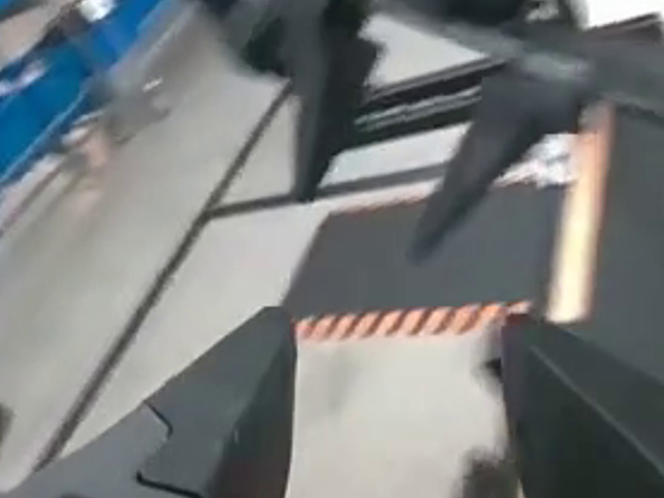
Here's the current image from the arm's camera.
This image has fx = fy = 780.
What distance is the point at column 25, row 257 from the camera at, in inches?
122.7 in
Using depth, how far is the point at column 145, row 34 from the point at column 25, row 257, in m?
1.157 m
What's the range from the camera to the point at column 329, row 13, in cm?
27.5 cm
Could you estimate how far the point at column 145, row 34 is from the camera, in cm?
351.5 cm
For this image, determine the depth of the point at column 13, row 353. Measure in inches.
102.8 in
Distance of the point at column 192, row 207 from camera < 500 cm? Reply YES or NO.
YES
